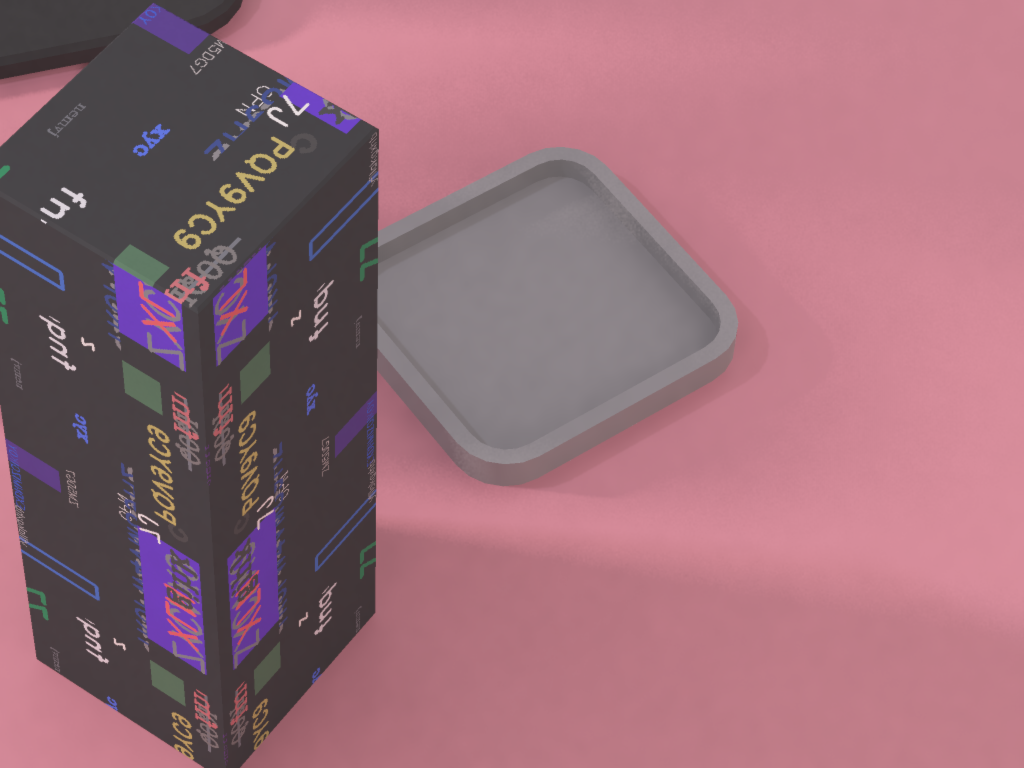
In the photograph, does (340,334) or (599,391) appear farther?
(599,391)

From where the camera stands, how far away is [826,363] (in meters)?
1.010

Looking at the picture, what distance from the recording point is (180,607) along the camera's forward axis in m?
0.859

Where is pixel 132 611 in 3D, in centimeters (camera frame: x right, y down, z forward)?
(-9.8, 5.9, 87.8)

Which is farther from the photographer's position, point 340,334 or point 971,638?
point 971,638

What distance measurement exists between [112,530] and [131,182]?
11.6cm

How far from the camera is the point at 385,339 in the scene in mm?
995

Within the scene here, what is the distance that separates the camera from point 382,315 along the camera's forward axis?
39.79 inches

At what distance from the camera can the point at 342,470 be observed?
0.874 meters

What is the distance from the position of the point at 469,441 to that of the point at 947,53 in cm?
22.5

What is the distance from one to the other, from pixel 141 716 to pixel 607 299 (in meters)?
0.199

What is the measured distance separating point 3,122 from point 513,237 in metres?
0.165

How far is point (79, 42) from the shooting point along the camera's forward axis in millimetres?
1063

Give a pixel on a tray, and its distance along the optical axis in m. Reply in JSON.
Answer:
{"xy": [542, 316], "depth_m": 1.013}

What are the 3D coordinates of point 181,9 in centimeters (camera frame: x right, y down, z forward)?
(-10.5, -11.9, 107.2)

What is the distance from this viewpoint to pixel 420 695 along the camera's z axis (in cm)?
93.5

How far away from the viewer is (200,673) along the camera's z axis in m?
0.878

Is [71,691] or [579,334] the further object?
[579,334]
